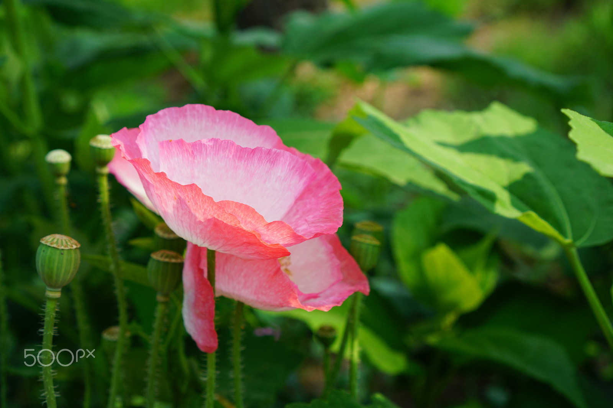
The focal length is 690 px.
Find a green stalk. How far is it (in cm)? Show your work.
Location: (49, 346)
Edges: (48, 407), (49, 295)
Apparent size = sqrt((49 - 48)^2 + (407 - 295)^2) = 112 px
Physical size: about 3.0 cm
Depth = focal length * physical size / apparent size = 690 * 3.0 / 112 = 18.5 cm
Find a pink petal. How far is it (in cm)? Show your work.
Location: (231, 179)
Edges: (114, 136), (338, 225)
Apparent size = sqrt((338 - 114)^2 + (225 - 136)^2) = 241 px
Physical size: about 6.4 cm
Depth = focal length * physical size / apparent size = 690 * 6.4 / 241 = 18.3 cm
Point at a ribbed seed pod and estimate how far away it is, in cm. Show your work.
Location: (58, 261)
Edges: (56, 296), (61, 234)
Apparent size = sqrt((61 - 56)^2 + (296 - 234)^2) = 62 px
Physical size: about 1.7 cm
Depth = focal length * physical size / apparent size = 690 * 1.7 / 62 = 18.9 cm
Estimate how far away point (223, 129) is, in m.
0.202
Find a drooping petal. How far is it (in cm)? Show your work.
Location: (293, 277)
Edges: (217, 282), (361, 273)
Apparent size = sqrt((361 - 217)^2 + (282 - 273)^2) = 144 px
Physical size: about 4.1 cm
Depth = focal length * physical size / apparent size = 690 * 4.1 / 144 = 19.6 cm
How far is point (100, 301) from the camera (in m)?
0.321
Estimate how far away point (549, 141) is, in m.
0.290
